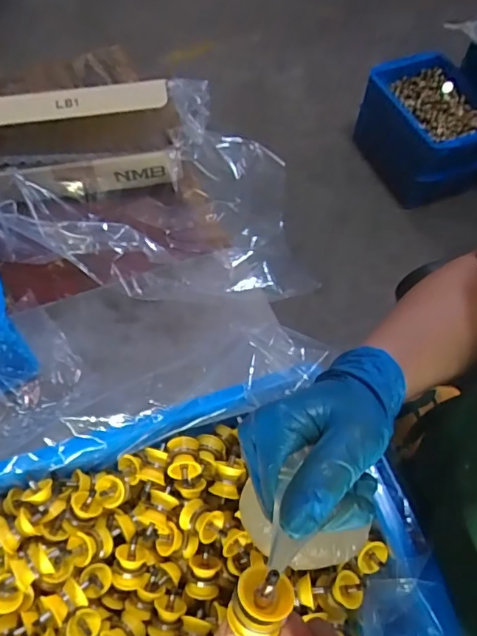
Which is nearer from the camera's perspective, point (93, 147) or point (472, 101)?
point (93, 147)

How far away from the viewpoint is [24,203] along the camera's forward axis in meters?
0.606

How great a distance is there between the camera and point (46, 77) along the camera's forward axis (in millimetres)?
821

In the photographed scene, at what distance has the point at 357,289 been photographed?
1.297 metres

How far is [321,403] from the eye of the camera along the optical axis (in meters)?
0.253

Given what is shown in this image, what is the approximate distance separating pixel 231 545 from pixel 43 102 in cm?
50.9

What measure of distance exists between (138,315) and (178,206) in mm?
148

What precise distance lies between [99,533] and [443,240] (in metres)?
1.314

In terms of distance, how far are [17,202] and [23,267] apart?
82mm

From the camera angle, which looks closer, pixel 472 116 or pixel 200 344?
pixel 200 344

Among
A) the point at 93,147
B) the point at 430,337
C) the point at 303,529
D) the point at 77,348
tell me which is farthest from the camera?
the point at 93,147

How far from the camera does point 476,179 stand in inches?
53.56

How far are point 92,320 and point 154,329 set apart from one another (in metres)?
0.070

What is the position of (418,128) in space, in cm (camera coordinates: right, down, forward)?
(45.4, -47.4, 133.6)

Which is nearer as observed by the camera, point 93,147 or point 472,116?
point 93,147

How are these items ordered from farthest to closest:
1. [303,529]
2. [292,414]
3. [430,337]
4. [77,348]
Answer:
[77,348]
[430,337]
[292,414]
[303,529]

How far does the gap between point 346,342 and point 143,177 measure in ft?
2.373

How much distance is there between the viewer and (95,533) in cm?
36.1

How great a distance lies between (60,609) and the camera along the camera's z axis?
0.324 meters

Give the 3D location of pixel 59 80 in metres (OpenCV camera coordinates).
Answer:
(-0.284, -0.371, 0.823)

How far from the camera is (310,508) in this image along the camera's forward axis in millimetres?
207

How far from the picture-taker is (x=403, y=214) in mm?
1418

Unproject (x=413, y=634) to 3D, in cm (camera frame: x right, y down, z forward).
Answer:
(11.7, 21.1, 31.8)
